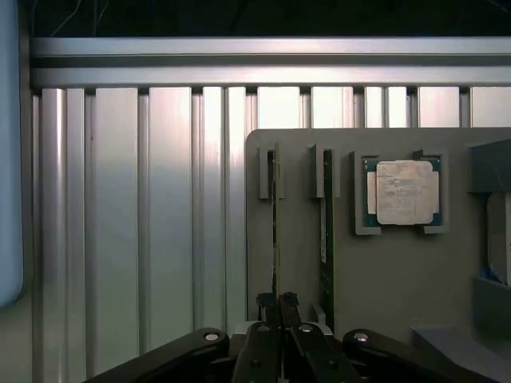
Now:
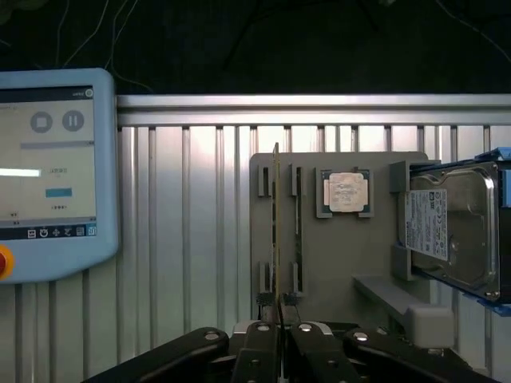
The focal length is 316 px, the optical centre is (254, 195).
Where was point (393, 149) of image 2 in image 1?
[473, 124]
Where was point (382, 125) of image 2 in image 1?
[457, 87]
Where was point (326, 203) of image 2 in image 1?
[371, 210]
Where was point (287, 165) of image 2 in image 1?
[305, 149]
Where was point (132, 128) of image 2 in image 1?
[58, 91]
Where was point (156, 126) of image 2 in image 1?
[97, 87]
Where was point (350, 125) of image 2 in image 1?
[404, 86]
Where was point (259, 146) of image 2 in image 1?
[260, 118]
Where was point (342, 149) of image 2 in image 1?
[391, 124]
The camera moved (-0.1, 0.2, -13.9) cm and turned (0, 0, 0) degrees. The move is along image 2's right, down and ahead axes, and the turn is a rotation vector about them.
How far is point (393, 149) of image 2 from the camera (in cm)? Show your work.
Same point in image 1: (473, 124)
Lens distortion: small
Corrected for the turn = (473, 124) rotated by (0, 0, 0) degrees = (473, 124)
Shift in x = 473 - 393 = 80 px
Pixels from centre = 473 - 254 = 219 px
Depth = (focal length * move right - pixels from centre * move ahead) / shift = (316 * (-0.1) - 219 * (-13.9)) / 80 = (-31.6 - (-3044.1)) / 80 = 3012.5 / 80 = 37.7 cm
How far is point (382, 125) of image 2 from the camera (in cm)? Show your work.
Same point in image 1: (457, 87)
Lens distortion: small
Corrected for the turn = (457, 87) rotated by (0, 0, 0) degrees = (457, 87)
Shift in x = 457 - 382 = 75 px
Pixels from centre = 457 - 254 = 203 px
Depth = (focal length * move right - pixels from centre * move ahead) / shift = (316 * (-0.1) - 203 * (-13.9)) / 75 = (-31.6 - (-2821.7)) / 75 = 2790.1 / 75 = 37.2 cm
